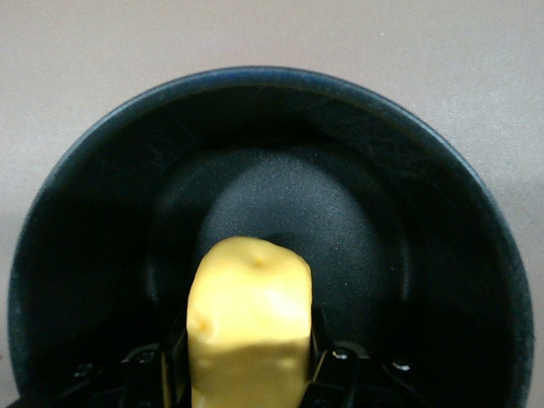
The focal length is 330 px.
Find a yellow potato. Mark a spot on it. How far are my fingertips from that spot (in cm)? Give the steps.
Where the fingertips would meet: at (252, 325), depth ~ 16.4 cm
Yellow potato: at (248, 326), depth ~ 12.5 cm
Ahead = object depth - fingertip depth = 12.5 - 16.4 = -3.9 cm
Right of the fingertips ~ 0.1 cm
Down from the fingertips ~ -1.4 cm
Distance = sqrt(ahead**2 + right**2 + down**2) = sqrt((-3.9)**2 + 0.1**2 + (-1.4)**2) = 4.1 cm
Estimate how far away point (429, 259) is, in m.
0.16
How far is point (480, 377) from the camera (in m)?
0.11
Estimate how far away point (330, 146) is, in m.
0.17
